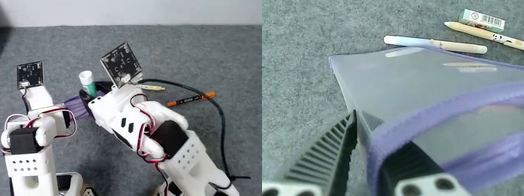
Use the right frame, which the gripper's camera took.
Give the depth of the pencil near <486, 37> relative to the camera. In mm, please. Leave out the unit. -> 299
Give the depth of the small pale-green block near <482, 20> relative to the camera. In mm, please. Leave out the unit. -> 291
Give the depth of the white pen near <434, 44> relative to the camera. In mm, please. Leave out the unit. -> 292
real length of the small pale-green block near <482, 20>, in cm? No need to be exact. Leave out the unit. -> 6
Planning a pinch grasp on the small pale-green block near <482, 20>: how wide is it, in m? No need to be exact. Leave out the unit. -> 0.02
